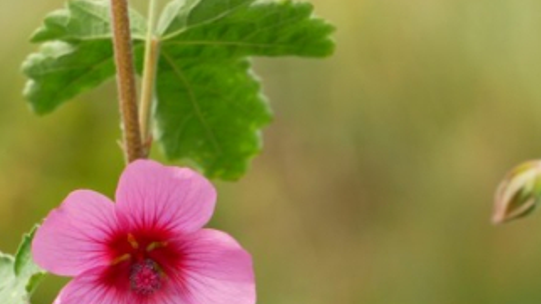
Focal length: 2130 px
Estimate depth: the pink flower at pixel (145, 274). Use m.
0.470 meters.

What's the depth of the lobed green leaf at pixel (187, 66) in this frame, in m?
0.487 meters.

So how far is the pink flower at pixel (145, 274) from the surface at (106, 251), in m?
0.012 meters.

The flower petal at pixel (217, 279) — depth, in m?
0.458 meters.

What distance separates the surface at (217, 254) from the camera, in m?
0.459 meters.

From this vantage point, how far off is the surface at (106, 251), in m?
0.463 meters.

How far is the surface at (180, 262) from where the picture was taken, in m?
0.468 meters.

